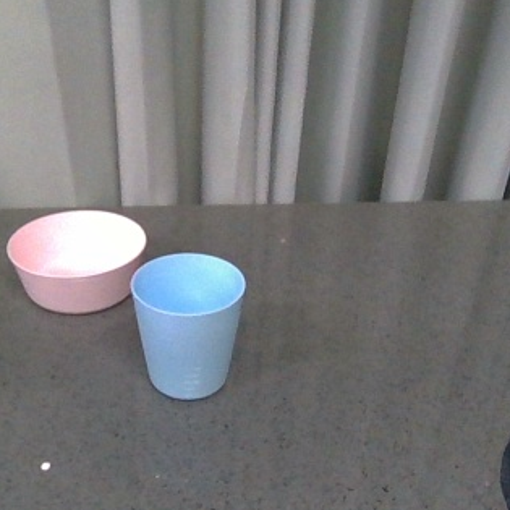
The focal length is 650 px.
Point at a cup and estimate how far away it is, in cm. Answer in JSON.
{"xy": [188, 293], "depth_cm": 47.3}
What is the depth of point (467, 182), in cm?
72.7
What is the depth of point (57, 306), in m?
0.540
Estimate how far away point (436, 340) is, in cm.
51.2
